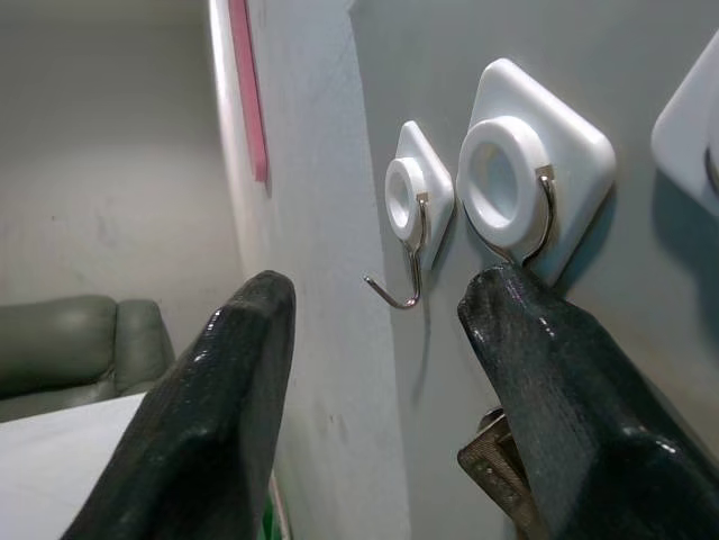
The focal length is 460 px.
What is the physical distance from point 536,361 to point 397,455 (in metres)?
0.17

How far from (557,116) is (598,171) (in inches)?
0.62

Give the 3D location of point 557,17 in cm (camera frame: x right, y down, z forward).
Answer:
(3.9, -4.9, 8.9)

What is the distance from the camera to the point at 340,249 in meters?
0.28

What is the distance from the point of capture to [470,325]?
10.7 centimetres

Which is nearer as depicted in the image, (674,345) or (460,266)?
(674,345)

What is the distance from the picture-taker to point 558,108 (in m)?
0.09

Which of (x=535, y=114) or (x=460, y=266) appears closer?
(x=535, y=114)

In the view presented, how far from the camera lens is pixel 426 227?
0.505ft

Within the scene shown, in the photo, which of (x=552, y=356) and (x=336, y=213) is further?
(x=336, y=213)

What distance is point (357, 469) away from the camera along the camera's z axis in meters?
0.32

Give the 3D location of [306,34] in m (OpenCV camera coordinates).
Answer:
(-0.033, -0.148, 0.289)

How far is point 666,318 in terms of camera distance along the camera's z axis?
0.07 m

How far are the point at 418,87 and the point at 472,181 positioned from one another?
5.0cm

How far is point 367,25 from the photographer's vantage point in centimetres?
18.9

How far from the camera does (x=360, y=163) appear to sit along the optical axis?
22.4 centimetres

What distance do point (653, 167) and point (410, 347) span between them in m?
0.13

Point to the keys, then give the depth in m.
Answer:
(494, 464), 0.104 m
